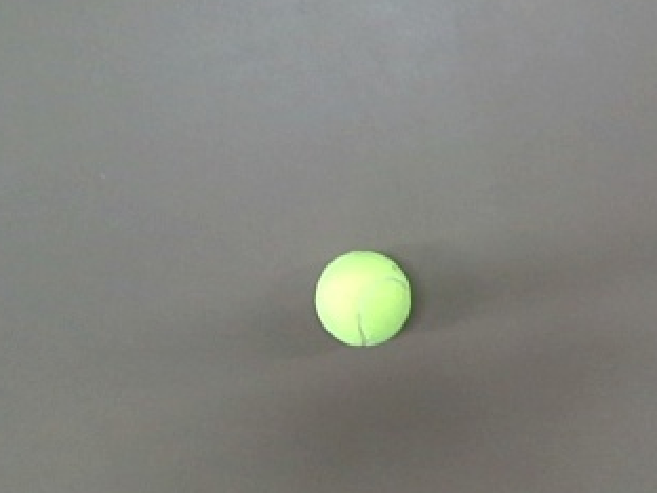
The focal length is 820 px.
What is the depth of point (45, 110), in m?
0.58
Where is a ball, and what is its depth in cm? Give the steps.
Pixel: (363, 298)
Opposite edges: (314, 299), (411, 299)
Size in the image = 411 - 314 = 97 px
Physical size ≈ 6.6 cm
Distance = focal length * physical size / size in the image = 820 * 6.6 / 97 = 55.8 cm
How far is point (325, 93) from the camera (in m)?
0.59
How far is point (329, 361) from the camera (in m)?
0.61
